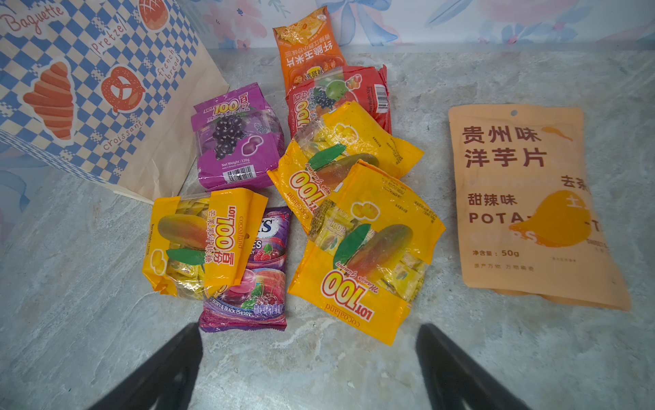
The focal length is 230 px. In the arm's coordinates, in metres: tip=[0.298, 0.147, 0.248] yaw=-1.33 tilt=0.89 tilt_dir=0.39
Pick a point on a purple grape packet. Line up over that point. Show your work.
Purple grape packet: pixel (237, 142)
Going straight down, the gripper lands at: (343, 321)
Offset right in the image ≈ -0.158 m
Offset up in the image ≈ 0.241 m
Image right, in the arm's axes = (cos(yaw), sin(yaw)) = (cos(-1.33), sin(-1.33)) = (0.238, -0.971)
Image up, in the arm's axes = (-sin(yaw), cos(yaw)) = (0.971, 0.238)
Move = offset right * image right + offset up * image up = -0.158 * (0.238, -0.971) + 0.241 * (0.971, 0.238) = (0.196, 0.211) m
Goal = tip + move = (0.298, 0.147) + (0.196, 0.211) = (0.494, 0.358) m
Length of the move = sqrt(0.196^2 + 0.211^2) = 0.288 m
Lined up already (within 0.02 m)? 0.288 >= 0.02, so no
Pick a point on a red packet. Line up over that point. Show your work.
Red packet: pixel (340, 92)
Going straight down, the gripper lands at: (343, 321)
Offset right in the image ≈ 0.009 m
Offset up in the image ≈ 0.311 m
Image right, in the arm's axes = (cos(yaw), sin(yaw)) = (cos(-1.33), sin(-1.33)) = (0.238, -0.971)
Image up, in the arm's axes = (-sin(yaw), cos(yaw)) = (0.971, 0.238)
Move = offset right * image right + offset up * image up = 0.009 * (0.238, -0.971) + 0.311 * (0.971, 0.238) = (0.304, 0.065) m
Goal = tip + move = (0.298, 0.147) + (0.304, 0.065) = (0.602, 0.212) m
Length of the move = sqrt(0.304^2 + 0.065^2) = 0.311 m
Lined up already (within 0.02 m)? 0.311 >= 0.02, so no
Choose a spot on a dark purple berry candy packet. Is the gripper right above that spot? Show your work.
Dark purple berry candy packet: pixel (255, 283)
Going straight down, the gripper lands at: (343, 321)
Offset right in the image ≈ -0.120 m
Offset up in the image ≈ 0.042 m
Image right, in the arm's axes = (cos(yaw), sin(yaw)) = (cos(-1.33), sin(-1.33)) = (0.238, -0.971)
Image up, in the arm's axes = (-sin(yaw), cos(yaw)) = (0.971, 0.238)
Move = offset right * image right + offset up * image up = -0.120 * (0.238, -0.971) + 0.042 * (0.971, 0.238) = (0.012, 0.127) m
Goal = tip + move = (0.298, 0.147) + (0.012, 0.127) = (0.310, 0.274) m
Length of the move = sqrt(0.012^2 + 0.127^2) = 0.128 m
Lined up (within 0.02 m)? 0.128 >= 0.02, so no
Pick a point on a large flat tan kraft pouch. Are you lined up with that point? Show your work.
Large flat tan kraft pouch: pixel (524, 199)
Going straight down, the gripper lands at: (343, 321)
Offset right in the image ≈ 0.227 m
Offset up in the image ≈ 0.131 m
Image right, in the arm's axes = (cos(yaw), sin(yaw)) = (cos(-1.33), sin(-1.33)) = (0.238, -0.971)
Image up, in the arm's axes = (-sin(yaw), cos(yaw)) = (0.971, 0.238)
Move = offset right * image right + offset up * image up = 0.227 * (0.238, -0.971) + 0.131 * (0.971, 0.238) = (0.181, -0.189) m
Goal = tip + move = (0.298, 0.147) + (0.181, -0.189) = (0.479, -0.042) m
Length of the move = sqrt(0.181^2 + (-0.189)^2) = 0.262 m
Lined up (within 0.02 m)? 0.262 >= 0.02, so no
